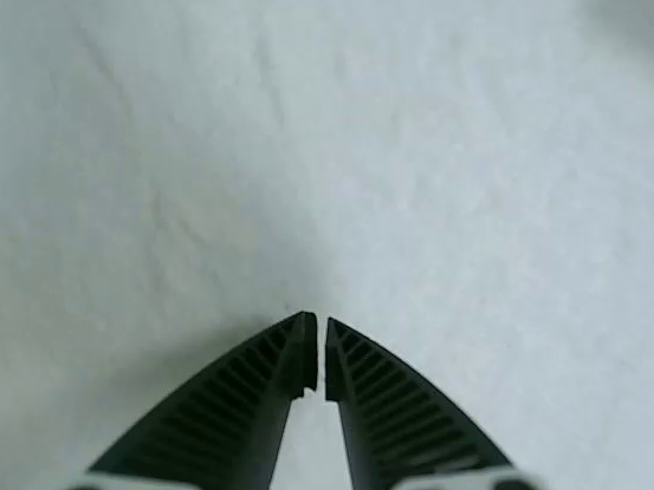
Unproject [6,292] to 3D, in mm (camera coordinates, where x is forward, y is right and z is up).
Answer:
(125, -73, -11)

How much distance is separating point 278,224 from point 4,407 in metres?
0.076

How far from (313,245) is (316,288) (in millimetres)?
11

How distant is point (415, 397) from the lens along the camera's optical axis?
99mm

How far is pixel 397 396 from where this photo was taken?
100mm

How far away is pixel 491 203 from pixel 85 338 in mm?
106

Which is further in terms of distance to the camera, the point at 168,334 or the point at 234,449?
the point at 168,334

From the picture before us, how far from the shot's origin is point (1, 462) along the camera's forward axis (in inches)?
4.86

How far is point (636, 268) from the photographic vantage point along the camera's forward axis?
145mm

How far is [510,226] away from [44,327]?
4.62 inches

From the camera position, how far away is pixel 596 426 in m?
0.143

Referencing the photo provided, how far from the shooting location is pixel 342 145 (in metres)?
0.135

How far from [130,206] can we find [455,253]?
3.22 inches

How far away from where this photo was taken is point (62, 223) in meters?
0.127

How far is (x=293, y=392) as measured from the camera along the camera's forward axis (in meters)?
0.118

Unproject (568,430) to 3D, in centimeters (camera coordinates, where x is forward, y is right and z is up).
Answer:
(14.2, 6.5, -5.0)

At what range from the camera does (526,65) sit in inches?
5.56

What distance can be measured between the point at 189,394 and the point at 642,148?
5.24 inches

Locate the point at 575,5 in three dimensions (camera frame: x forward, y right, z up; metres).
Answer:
(0.143, 0.067, 0.065)

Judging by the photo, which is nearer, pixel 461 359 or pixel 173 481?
pixel 173 481
